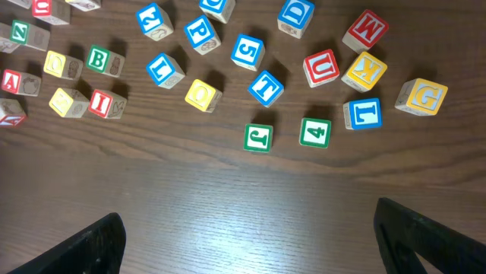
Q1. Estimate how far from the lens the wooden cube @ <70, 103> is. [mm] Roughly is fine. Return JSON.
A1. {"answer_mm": 327}

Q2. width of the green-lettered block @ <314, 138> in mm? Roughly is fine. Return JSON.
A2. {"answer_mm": 31}

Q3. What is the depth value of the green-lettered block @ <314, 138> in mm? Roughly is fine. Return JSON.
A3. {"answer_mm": 270}

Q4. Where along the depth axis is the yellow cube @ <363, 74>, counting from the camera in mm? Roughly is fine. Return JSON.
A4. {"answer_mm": 258}

